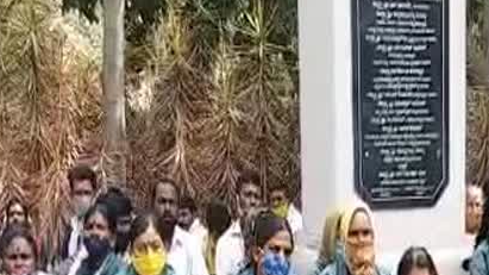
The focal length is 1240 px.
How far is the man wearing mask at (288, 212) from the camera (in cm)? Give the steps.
Opposite edges: (271, 186), (300, 234)
Physical size ≈ 37.5 cm
Apparent size = √((300 - 271)² + (234 - 186)²) = 56 px
Depth = focal length · physical size / apparent size = 1240 · 37.5 / 56 = 830.4 cm
